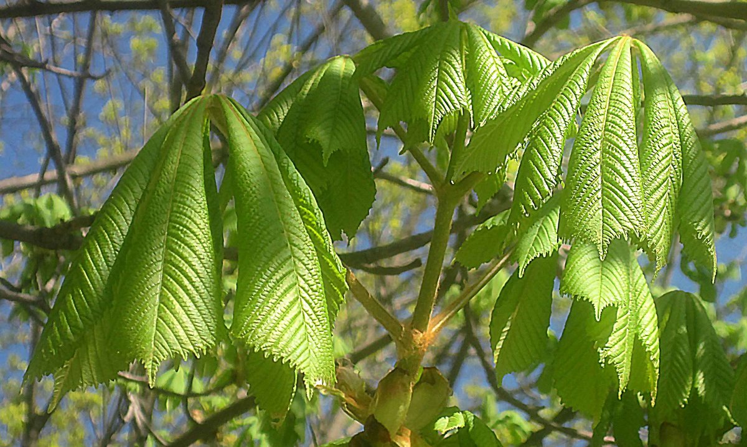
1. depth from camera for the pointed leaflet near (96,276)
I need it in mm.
Around 308 mm.
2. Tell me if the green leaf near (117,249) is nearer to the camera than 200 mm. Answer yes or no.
No.
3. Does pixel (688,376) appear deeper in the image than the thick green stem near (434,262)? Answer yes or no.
Yes.
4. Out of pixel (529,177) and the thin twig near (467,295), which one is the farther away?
The thin twig near (467,295), it's more distant.
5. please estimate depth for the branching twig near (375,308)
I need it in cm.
Maybe 36.9 cm.
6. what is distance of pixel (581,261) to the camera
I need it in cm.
About 37.9 cm from the camera.
